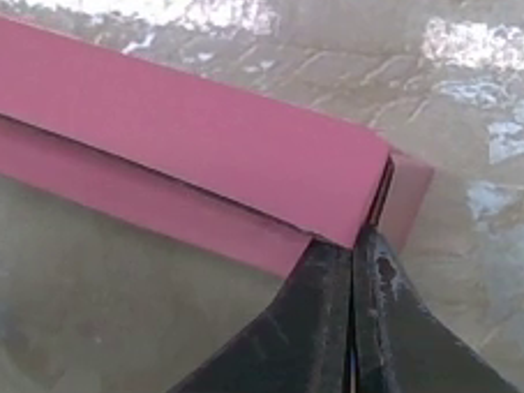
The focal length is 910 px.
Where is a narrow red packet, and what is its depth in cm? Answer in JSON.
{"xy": [231, 172], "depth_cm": 14.4}
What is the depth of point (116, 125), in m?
0.149
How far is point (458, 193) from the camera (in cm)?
22.8
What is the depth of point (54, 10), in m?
0.245
